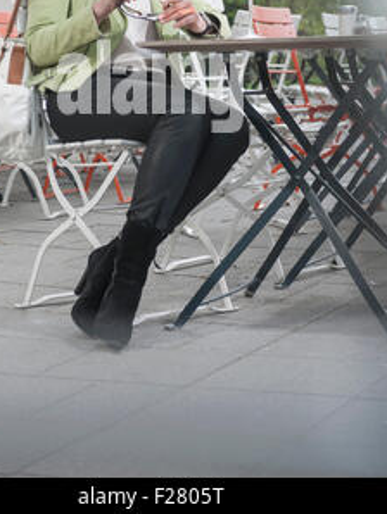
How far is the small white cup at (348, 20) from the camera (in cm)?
307.0
